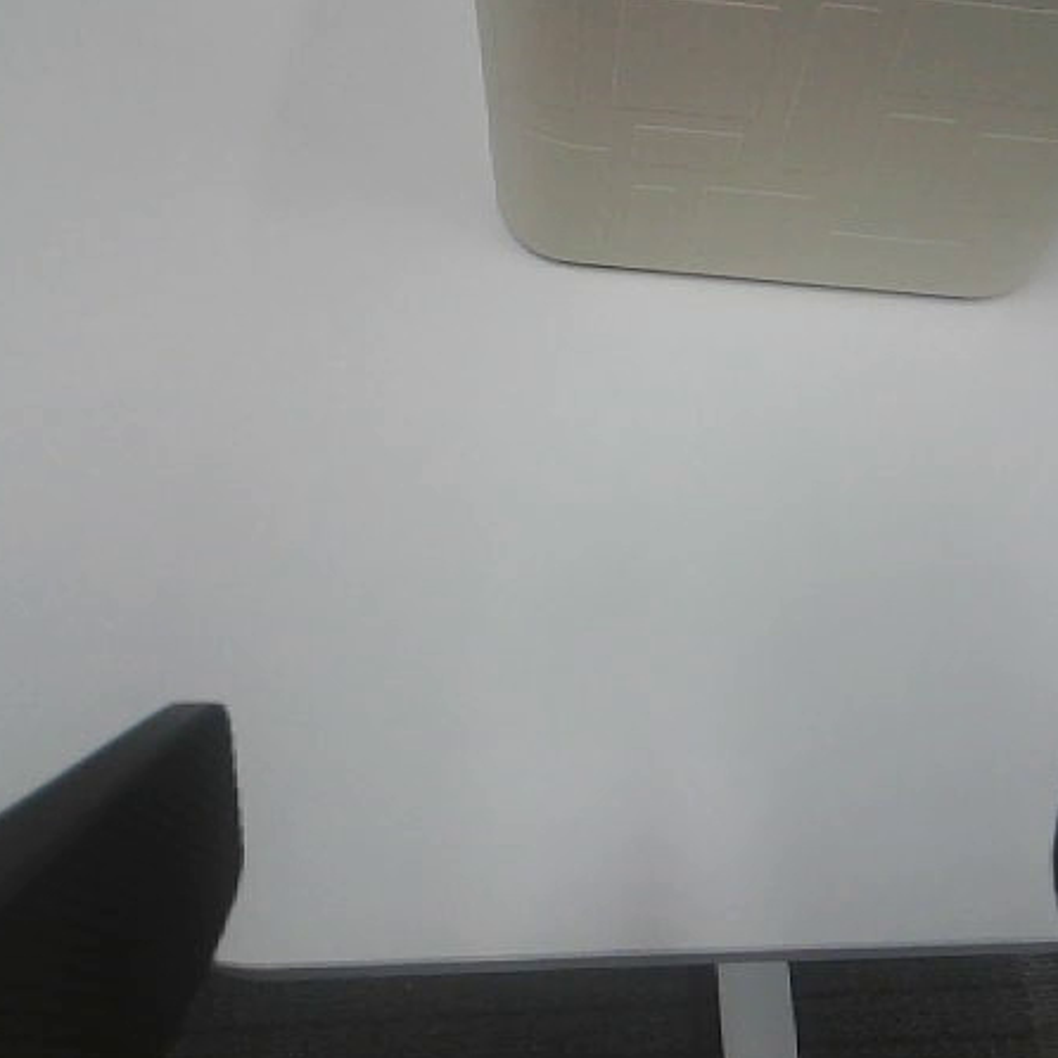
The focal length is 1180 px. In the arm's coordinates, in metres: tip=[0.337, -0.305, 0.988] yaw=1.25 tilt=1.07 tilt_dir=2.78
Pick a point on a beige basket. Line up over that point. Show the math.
Beige basket: at (829, 107)
Where the gripper would land: below the picture
Offset right in the picture ≈ 0.066 m
Offset up in the picture ≈ 0.267 m
Picture right, in the arm's axes = (cos(yaw), sin(yaw)) = (cos(1.25), sin(1.25)) = (0.315, 0.949)
Picture up, in the arm's axes = (-sin(yaw), cos(yaw)) = (-0.949, 0.315)
Move = offset right · picture right + offset up · picture up = 0.066 · (0.315, 0.949) + 0.267 · (-0.949, 0.315) = (-0.233, 0.147) m
Target = tip + move = (0.337, -0.305) + (-0.233, 0.147) = (0.104, -0.158) m
Distance to move = √((-0.233)² + 0.147²) = 0.275 m
Lined up already (within 0.02 m)? 0.275 ≥ 0.02, so no
